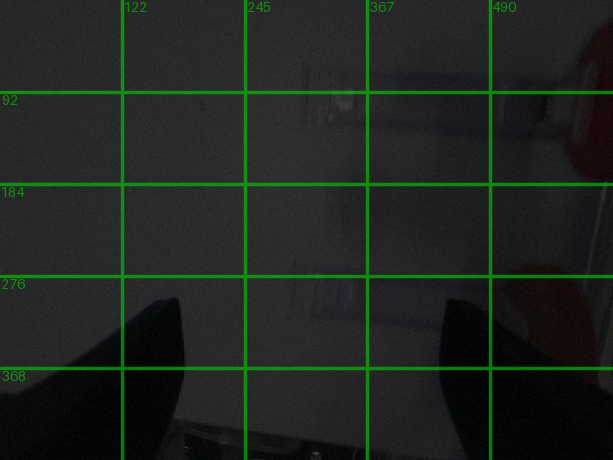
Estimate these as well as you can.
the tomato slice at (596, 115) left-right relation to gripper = right
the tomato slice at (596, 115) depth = 21 centimetres
